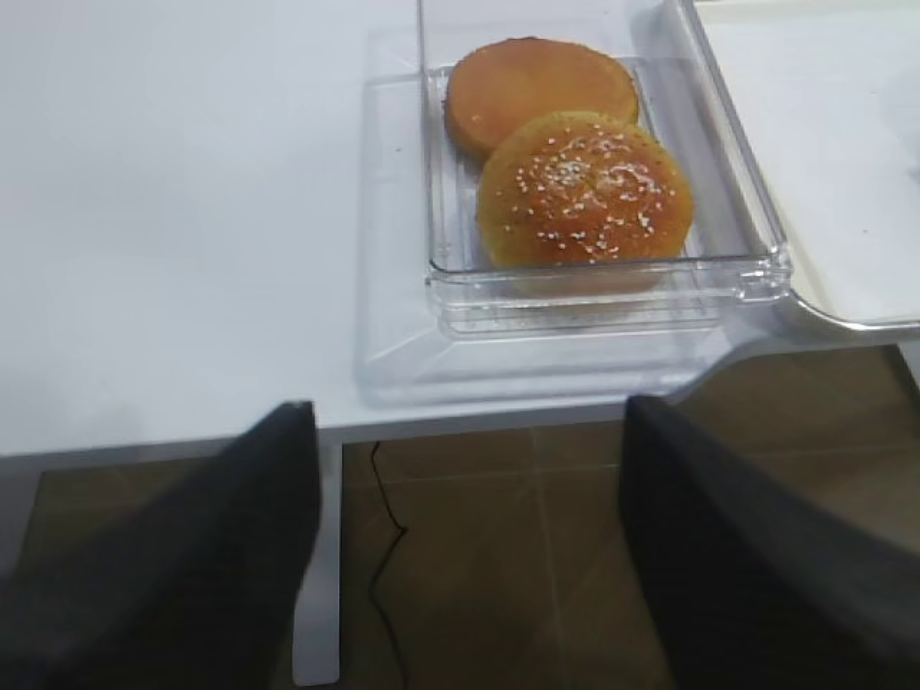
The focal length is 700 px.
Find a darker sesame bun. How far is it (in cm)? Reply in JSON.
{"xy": [585, 191], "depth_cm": 27.4}
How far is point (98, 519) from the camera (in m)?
1.125
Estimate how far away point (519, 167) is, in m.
0.288
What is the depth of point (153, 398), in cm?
28.9
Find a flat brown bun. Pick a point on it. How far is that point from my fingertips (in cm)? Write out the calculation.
Where the fingertips would meet: pixel (467, 474), depth ≈ 12.1 cm
Flat brown bun: pixel (541, 91), depth ≈ 35.0 cm
Ahead = object depth - fingertip depth = 35.0 - 12.1 = 22.9 cm
Right of the fingertips ≈ 3.8 cm
Down from the fingertips ≈ -13.7 cm
Distance = sqrt(ahead^2 + right^2 + down^2) = sqrt(22.9^2 + 3.8^2 + (-13.7)^2) = 27.0 cm
